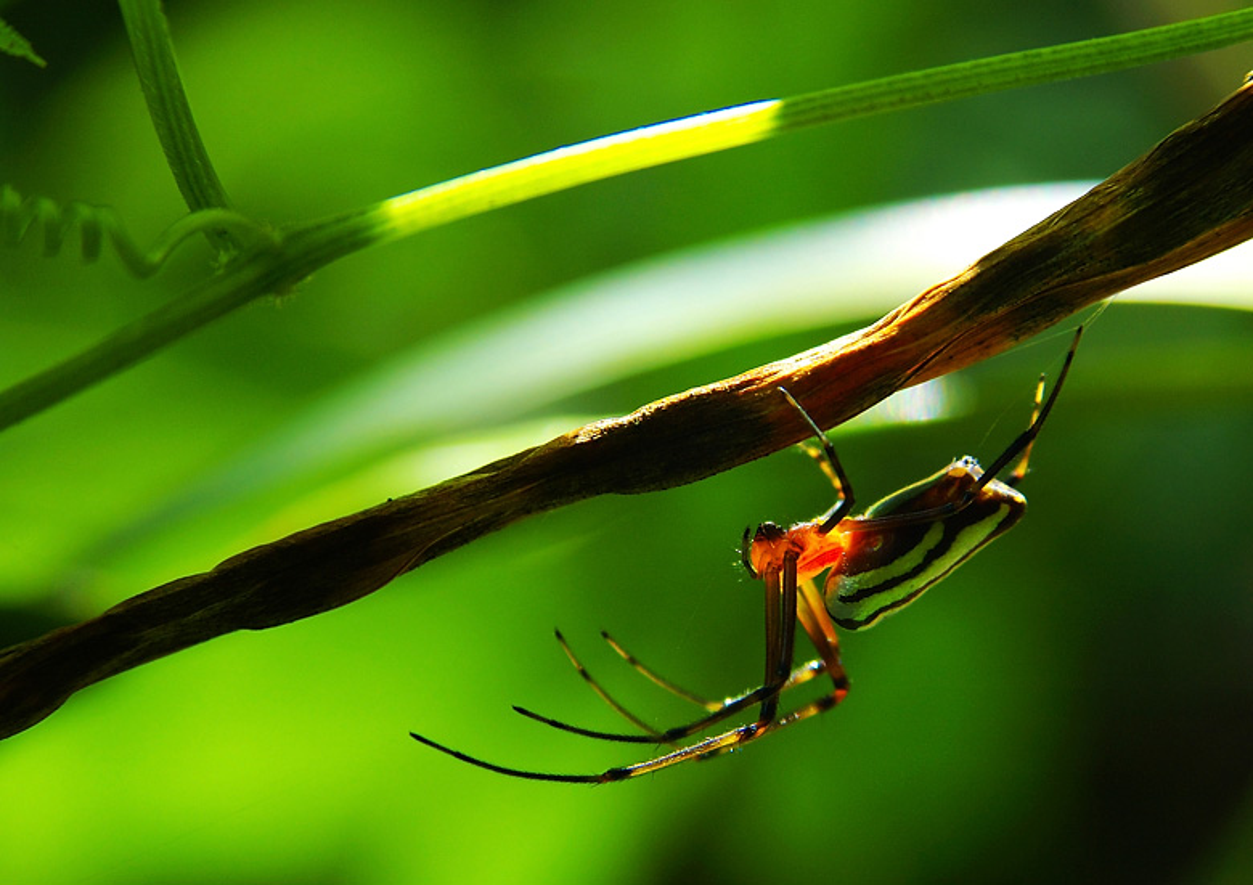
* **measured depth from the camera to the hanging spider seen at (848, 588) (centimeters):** 5
